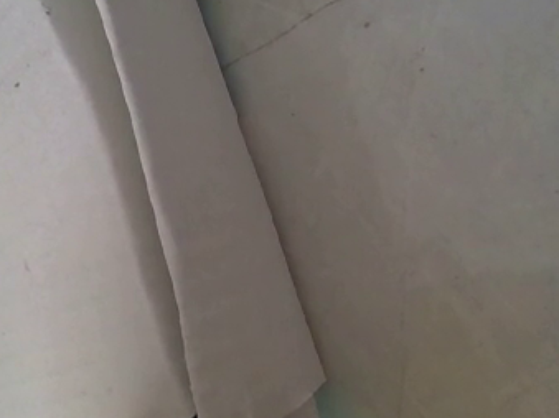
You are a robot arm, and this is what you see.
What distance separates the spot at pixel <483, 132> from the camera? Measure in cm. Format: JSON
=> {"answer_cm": 8.6}
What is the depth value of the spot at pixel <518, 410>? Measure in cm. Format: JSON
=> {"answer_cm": 8.6}
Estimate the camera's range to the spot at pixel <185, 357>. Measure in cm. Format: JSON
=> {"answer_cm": 8.3}
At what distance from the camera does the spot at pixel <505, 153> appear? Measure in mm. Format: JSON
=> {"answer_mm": 85}
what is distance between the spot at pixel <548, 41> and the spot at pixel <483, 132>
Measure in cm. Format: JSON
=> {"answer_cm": 1.2}
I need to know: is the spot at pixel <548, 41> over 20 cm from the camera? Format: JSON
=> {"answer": false}
